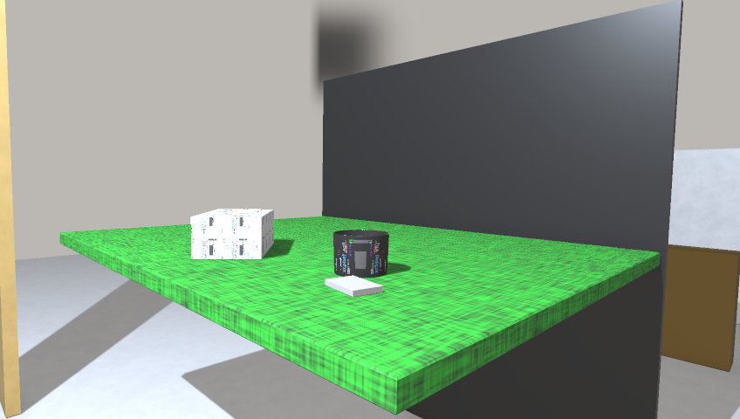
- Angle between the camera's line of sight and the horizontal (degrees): 4
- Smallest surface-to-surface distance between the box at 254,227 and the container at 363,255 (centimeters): 15.9
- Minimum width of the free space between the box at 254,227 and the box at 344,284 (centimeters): 22.8
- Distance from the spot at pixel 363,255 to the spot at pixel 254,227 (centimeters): 23.9
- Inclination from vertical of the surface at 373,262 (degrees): 2
